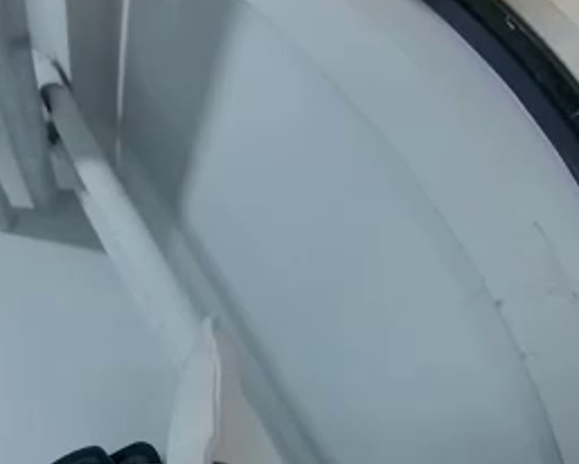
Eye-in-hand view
how far away is the surface at x=442, y=372 from the surface at x=348, y=336
Use millimetres. 185 mm.
How far into the scene is the surface at x=415, y=411, counting from the camera (millimetres)? 545 mm.
distance from the surface at x=122, y=447 to the surface at x=120, y=417 (millimetres)? 100 mm.
Which sits further from the lens, the surface at x=442, y=372 or the surface at x=120, y=417? The surface at x=120, y=417.
Distance of the surface at x=219, y=224 from the lens (millimetres)? 828 mm.
